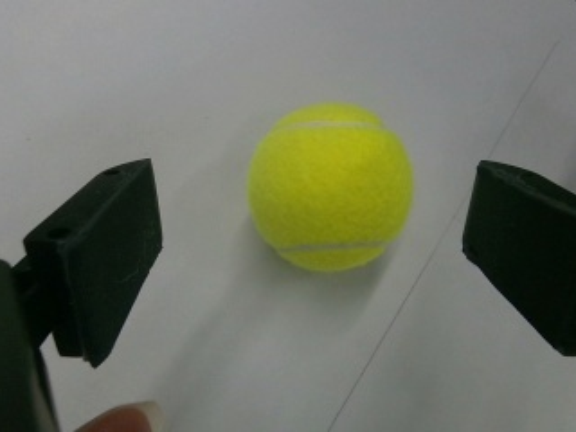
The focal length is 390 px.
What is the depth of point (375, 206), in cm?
13.3
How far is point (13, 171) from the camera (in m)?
0.178
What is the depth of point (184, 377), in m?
0.152
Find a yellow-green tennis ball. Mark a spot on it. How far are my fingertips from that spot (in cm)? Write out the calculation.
Where the fingertips would meet: at (305, 199), depth ≈ 10.8 cm
Yellow-green tennis ball: at (332, 171), depth ≈ 13.0 cm
Ahead = object depth - fingertip depth = 13.0 - 10.8 = 2.2 cm
Right of the fingertips ≈ 1.0 cm
Down from the fingertips ≈ -1.0 cm
Total distance = sqrt(ahead^2 + right^2 + down^2) = sqrt(2.2^2 + 1.0^2 + (-1.0)^2) = 2.6 cm
